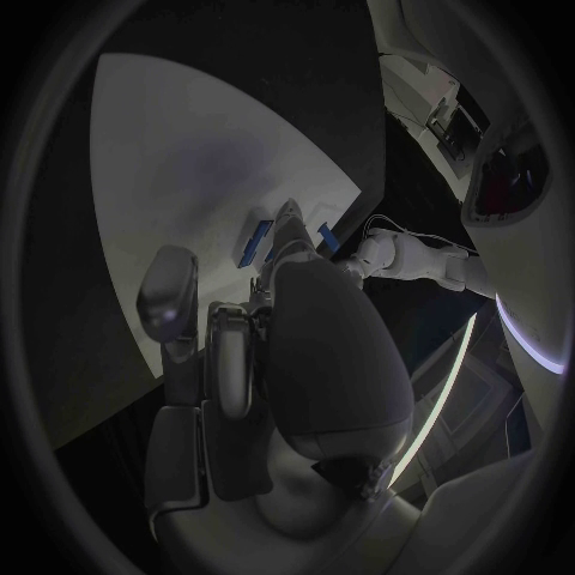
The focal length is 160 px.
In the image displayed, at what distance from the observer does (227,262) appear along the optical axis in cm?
17.3

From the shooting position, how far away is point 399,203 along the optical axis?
963mm

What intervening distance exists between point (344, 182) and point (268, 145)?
171mm

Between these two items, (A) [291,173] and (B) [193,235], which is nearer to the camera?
(B) [193,235]

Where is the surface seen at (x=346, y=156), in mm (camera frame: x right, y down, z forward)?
(81, -134, 171)

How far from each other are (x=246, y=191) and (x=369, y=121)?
6.65 inches

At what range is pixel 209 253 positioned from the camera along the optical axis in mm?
140

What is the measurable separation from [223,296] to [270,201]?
131 mm

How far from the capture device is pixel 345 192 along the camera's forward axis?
25.2cm

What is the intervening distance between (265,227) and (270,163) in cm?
4.8

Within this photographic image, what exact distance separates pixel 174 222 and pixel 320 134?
0.434ft

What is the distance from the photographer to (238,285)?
9.36 inches

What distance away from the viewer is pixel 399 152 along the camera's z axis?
0.88 metres

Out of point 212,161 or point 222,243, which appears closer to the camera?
point 212,161

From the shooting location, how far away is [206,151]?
72 mm

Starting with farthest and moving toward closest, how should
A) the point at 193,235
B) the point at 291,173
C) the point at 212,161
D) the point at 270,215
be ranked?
the point at 270,215, the point at 291,173, the point at 193,235, the point at 212,161

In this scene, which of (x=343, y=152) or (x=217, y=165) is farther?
(x=343, y=152)

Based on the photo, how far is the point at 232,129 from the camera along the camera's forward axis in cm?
7.2

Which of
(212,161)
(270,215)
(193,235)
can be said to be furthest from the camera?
(270,215)

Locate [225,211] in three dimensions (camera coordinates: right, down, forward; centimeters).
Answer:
(-4.6, -4.8, 11.7)

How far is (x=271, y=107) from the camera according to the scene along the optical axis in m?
0.07

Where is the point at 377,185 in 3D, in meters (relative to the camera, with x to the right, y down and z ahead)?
(0.263, -0.228, 0.370)
